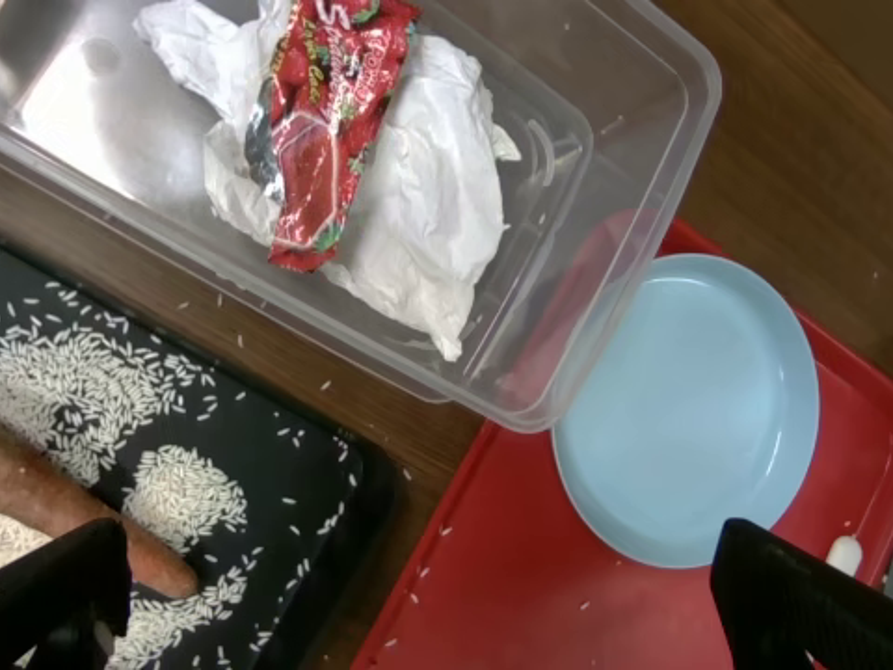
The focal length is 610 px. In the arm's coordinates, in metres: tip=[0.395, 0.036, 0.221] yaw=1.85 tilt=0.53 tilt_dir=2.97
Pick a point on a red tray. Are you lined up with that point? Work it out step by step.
Red tray: at (518, 596)
Where the gripper would land: (314, 405)
Error right in the image ~ 0.117 m
Error up in the image ~ -0.112 m
Image right, in the arm's axes = (cos(yaw), sin(yaw)) = (cos(1.85), sin(1.85)) = (-0.276, 0.961)
Image up, in the arm's axes = (-sin(yaw), cos(yaw)) = (-0.961, -0.276)
Move = error right * image right + error up * image up = 0.117 * (-0.276, 0.961) + (-0.112) * (-0.961, -0.276) = (0.075, 0.143) m
New position = tip + move = (0.395, 0.036) + (0.075, 0.143) = (0.470, 0.179) m
Distance to move = sqrt(0.075**2 + 0.143**2) = 0.161 m
Lined up (within 0.02 m)? 0.161 >= 0.02, so no
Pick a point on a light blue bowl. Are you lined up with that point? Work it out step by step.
Light blue bowl: at (687, 430)
Where the gripper would land: (314, 405)
Error right in the image ~ 0.228 m
Error up in the image ~ -0.018 m
Image right, in the arm's axes = (cos(yaw), sin(yaw)) = (cos(1.85), sin(1.85)) = (-0.276, 0.961)
Image up, in the arm's axes = (-sin(yaw), cos(yaw)) = (-0.961, -0.276)
Move = error right * image right + error up * image up = 0.228 * (-0.276, 0.961) + (-0.018) * (-0.961, -0.276) = (-0.046, 0.224) m
New position = tip + move = (0.395, 0.036) + (-0.046, 0.224) = (0.349, 0.260) m
Distance to move = sqrt((-0.046)**2 + 0.224**2) = 0.229 m
Lined up (within 0.02 m)? 0.229 >= 0.02, so no
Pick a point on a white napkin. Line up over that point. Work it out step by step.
White napkin: at (426, 226)
Where the gripper would land: (314, 405)
Error right in the image ~ 0.052 m
Error up in the image ~ 0.092 m
Image right, in the arm's axes = (cos(yaw), sin(yaw)) = (cos(1.85), sin(1.85)) = (-0.276, 0.961)
Image up, in the arm's axes = (-sin(yaw), cos(yaw)) = (-0.961, -0.276)
Move = error right * image right + error up * image up = 0.052 * (-0.276, 0.961) + 0.092 * (-0.961, -0.276) = (-0.103, 0.025) m
New position = tip + move = (0.395, 0.036) + (-0.103, 0.025) = (0.292, 0.061) m
Distance to move = sqrt((-0.103)**2 + 0.025**2) = 0.106 m
Lined up before moving (within 0.02 m)? 0.106 >= 0.02, so no
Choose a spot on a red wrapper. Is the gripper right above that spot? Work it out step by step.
Red wrapper: at (343, 45)
Where the gripper would land: (314, 405)
Error right in the image ~ 0.007 m
Error up in the image ~ 0.171 m
Image right, in the arm's axes = (cos(yaw), sin(yaw)) = (cos(1.85), sin(1.85)) = (-0.276, 0.961)
Image up, in the arm's axes = (-sin(yaw), cos(yaw)) = (-0.961, -0.276)
Move = error right * image right + error up * image up = 0.007 * (-0.276, 0.961) + 0.171 * (-0.961, -0.276) = (-0.166, -0.040) m
New position = tip + move = (0.395, 0.036) + (-0.166, -0.040) = (0.229, -0.004) m
Distance to move = sqrt((-0.166)**2 + (-0.040)**2) = 0.171 m
Lined up (within 0.02 m)? 0.171 >= 0.02, so no
